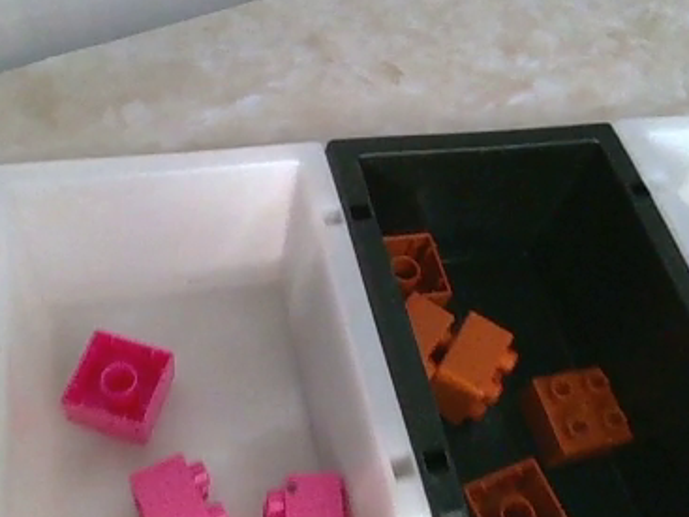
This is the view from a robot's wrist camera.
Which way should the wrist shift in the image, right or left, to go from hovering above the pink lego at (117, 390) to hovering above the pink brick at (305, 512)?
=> right
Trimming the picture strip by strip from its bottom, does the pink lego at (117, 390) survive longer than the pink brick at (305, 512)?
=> yes
